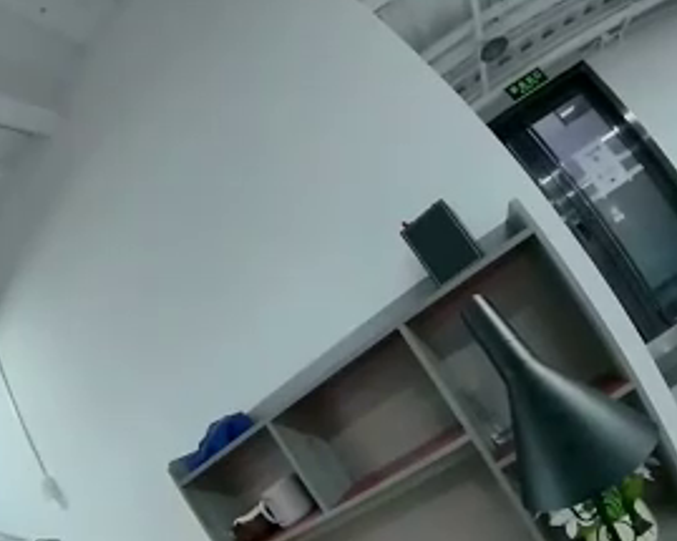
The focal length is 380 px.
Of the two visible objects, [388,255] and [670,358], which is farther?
[670,358]

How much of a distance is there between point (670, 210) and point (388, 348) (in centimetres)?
361.3

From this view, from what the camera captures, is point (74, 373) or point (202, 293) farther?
point (74, 373)

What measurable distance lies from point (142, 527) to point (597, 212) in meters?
3.931

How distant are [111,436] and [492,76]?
3.569 meters

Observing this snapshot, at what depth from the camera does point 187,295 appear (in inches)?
37.44

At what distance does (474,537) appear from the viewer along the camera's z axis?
0.591m

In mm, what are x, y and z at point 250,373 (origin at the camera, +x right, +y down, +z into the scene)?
(-206, 229, 845)

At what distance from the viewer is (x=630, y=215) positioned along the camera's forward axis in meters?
2.978

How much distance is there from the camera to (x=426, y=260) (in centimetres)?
61.3

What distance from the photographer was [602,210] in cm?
309.9

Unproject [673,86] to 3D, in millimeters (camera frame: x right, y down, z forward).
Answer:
(2895, -1914, 2747)

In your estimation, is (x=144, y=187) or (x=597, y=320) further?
(x=144, y=187)

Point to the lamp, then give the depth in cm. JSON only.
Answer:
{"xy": [562, 418], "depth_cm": 27.0}

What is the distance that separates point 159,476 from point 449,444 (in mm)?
845

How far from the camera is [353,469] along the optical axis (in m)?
0.720

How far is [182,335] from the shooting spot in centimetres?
94.0

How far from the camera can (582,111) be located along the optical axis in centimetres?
324.3
